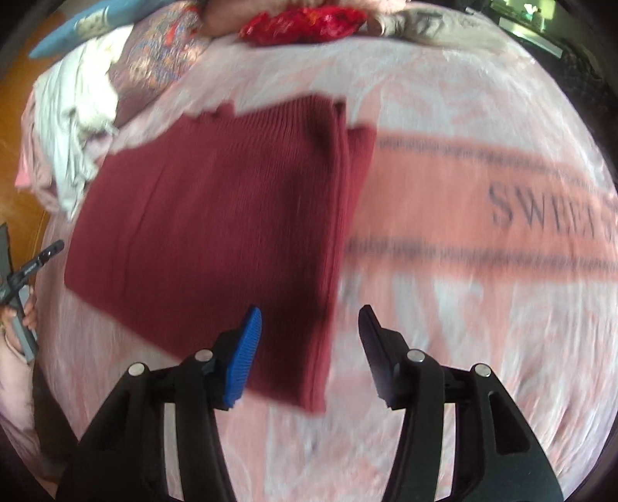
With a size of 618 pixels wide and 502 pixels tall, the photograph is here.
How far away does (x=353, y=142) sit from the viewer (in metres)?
0.193

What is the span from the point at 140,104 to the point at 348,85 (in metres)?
0.461

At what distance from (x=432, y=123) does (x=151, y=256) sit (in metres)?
0.330

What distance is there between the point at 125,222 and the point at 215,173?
149 millimetres

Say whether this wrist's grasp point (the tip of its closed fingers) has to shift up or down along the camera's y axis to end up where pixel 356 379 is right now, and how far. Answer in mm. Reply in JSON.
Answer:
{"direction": "down", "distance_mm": 58}

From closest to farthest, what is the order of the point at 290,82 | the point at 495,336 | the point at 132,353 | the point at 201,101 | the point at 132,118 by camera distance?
the point at 495,336 < the point at 132,353 < the point at 290,82 < the point at 201,101 < the point at 132,118

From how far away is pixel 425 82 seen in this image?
22.5 centimetres

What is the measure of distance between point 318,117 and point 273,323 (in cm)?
18.9

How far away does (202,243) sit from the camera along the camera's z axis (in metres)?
0.195

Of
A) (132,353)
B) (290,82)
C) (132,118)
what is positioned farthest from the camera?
(132,118)

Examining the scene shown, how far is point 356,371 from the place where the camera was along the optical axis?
16.1 centimetres

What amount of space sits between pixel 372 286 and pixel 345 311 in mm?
28

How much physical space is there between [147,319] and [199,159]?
184 millimetres

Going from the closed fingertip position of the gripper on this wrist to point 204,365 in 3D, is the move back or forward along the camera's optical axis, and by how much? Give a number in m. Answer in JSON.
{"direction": "back", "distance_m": 0.057}

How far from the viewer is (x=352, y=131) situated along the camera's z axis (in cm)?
19.8

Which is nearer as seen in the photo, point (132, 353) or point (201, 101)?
point (132, 353)

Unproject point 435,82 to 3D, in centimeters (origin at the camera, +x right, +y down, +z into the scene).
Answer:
(16.7, -23.0, 22.3)

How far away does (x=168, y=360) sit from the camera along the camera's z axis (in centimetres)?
19.3

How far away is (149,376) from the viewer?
64 mm

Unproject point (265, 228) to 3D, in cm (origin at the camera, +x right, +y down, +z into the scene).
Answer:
(-3.5, -2.0, 18.5)

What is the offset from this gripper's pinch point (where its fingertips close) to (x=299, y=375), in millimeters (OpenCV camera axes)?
(-9, 47, 20)

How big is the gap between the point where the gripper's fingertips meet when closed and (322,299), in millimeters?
31

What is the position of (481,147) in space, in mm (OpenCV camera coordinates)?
(181, -114, 185)

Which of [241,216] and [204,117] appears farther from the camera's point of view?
[204,117]

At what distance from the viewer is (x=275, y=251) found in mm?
178

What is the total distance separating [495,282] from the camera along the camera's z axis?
151mm

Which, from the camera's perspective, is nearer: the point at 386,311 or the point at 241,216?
the point at 386,311
